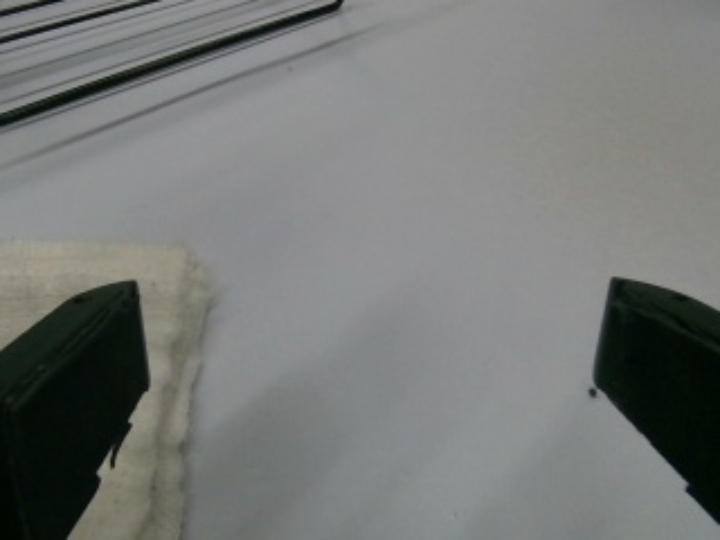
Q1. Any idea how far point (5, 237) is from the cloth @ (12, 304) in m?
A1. 0.030

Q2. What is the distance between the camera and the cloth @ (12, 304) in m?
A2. 0.148

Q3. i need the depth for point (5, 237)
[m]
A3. 0.162

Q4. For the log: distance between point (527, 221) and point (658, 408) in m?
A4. 0.135

